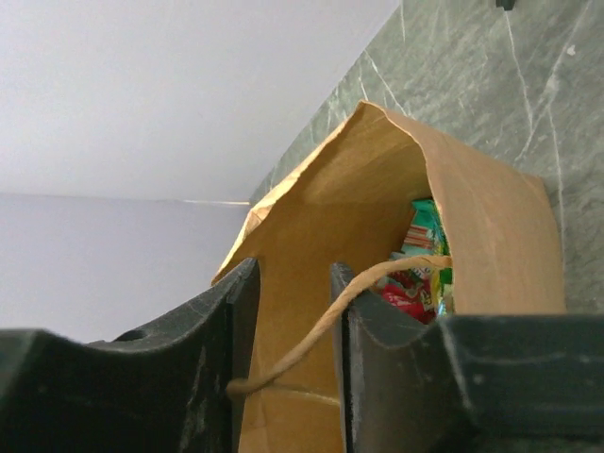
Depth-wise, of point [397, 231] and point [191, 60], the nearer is point [397, 231].
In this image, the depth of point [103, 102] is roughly 25.1 inches.
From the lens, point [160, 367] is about 2.4 inches away.
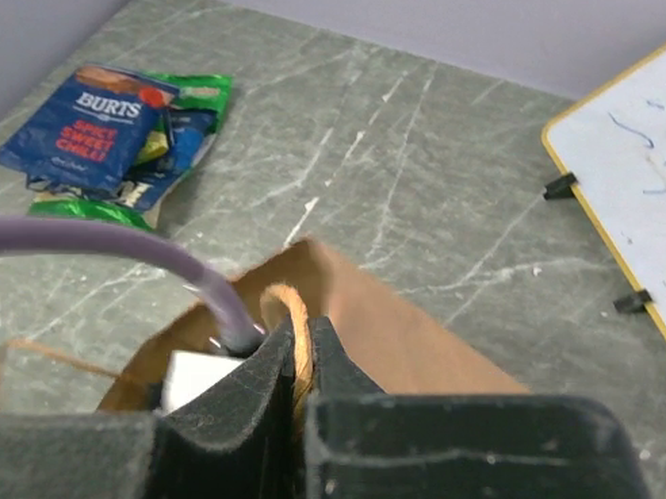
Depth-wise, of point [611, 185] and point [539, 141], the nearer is point [611, 185].
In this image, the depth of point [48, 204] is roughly 24.5 inches.
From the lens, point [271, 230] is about 24.4 inches away.
